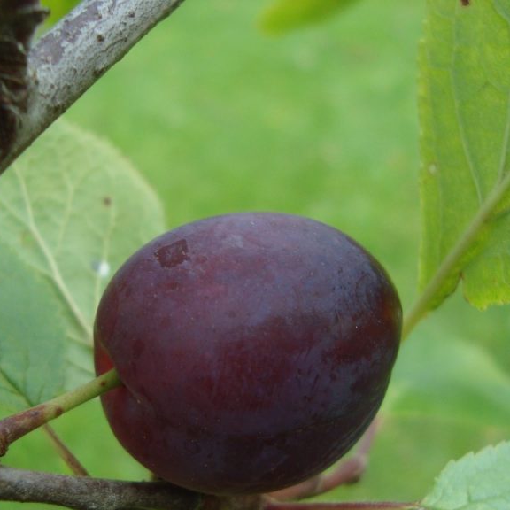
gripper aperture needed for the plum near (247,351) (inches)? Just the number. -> 1.4
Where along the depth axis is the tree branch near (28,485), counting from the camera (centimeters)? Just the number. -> 15.6
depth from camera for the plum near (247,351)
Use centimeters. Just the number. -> 16.4
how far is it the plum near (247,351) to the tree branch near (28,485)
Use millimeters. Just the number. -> 31
